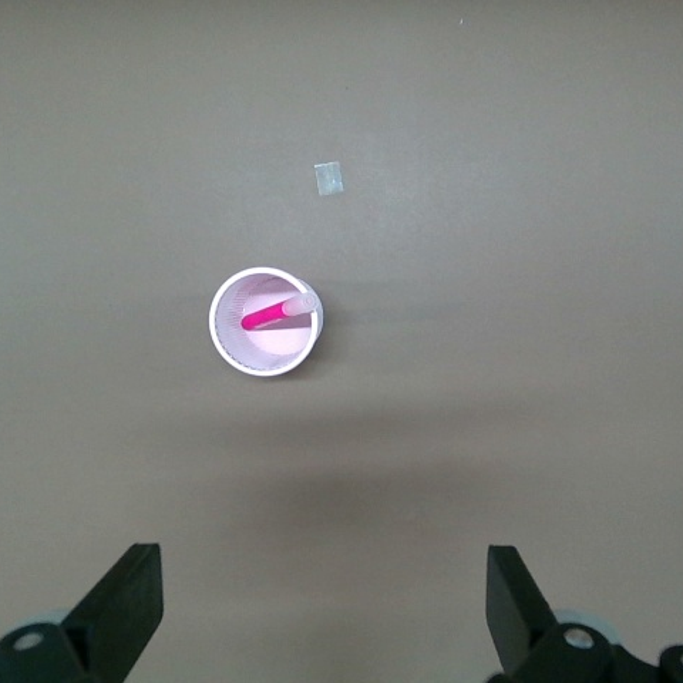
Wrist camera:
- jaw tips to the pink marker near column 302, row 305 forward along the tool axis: 34.1 centimeters
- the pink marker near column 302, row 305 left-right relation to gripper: Left
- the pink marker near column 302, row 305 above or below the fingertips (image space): Above
